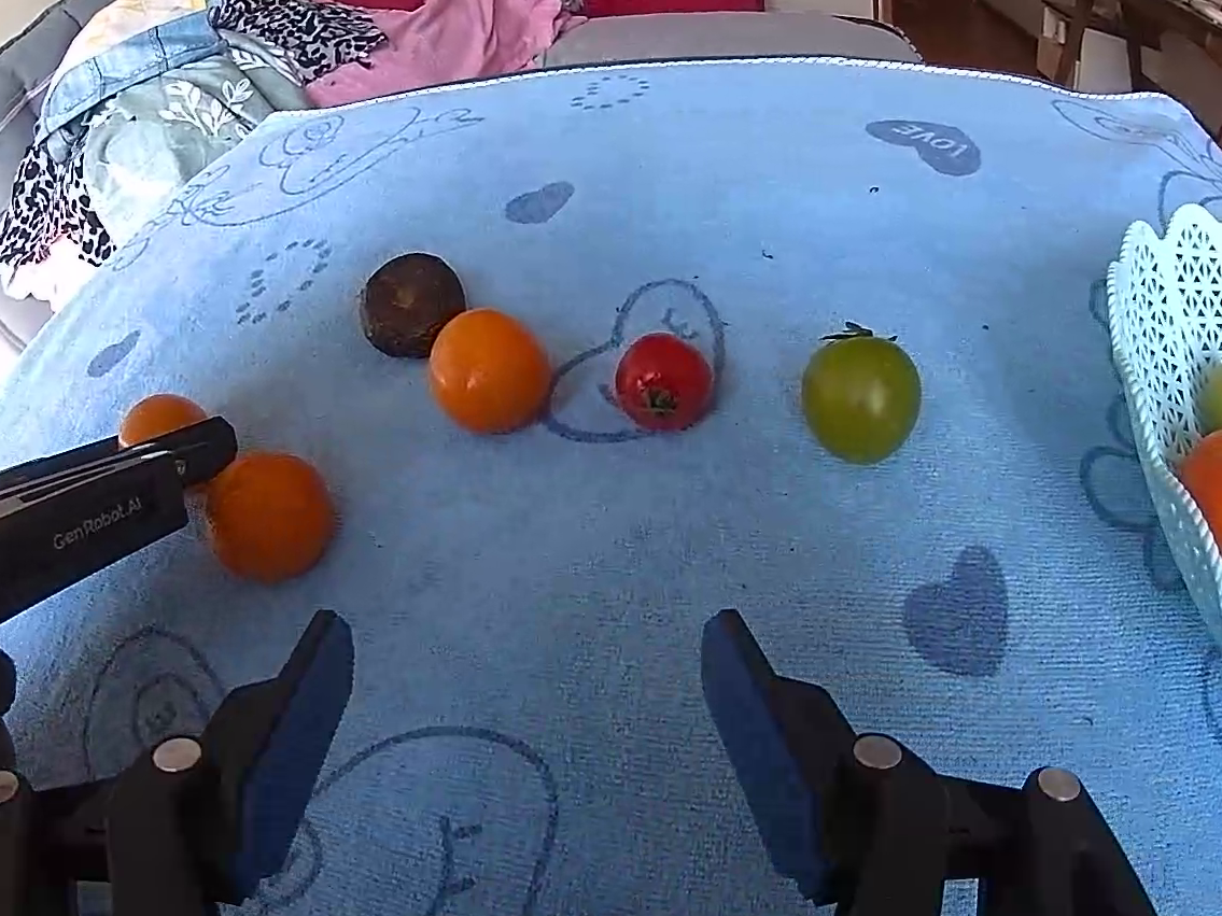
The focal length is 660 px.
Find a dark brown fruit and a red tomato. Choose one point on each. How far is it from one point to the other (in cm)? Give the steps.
Dark brown fruit: pixel (411, 296), depth ≈ 23.6 cm
Red tomato: pixel (663, 384), depth ≈ 18.1 cm
Gap across the image ≈ 8.9 cm
Depth gap = 23.6 − 18.1 = 5.5 cm
Straight-line distance = √(gap across the image² + depth gap²) = √(8.9² + 5.5²) = 10.5 cm
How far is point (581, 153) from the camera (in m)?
0.33
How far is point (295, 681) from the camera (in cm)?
9.1
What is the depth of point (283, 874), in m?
0.13
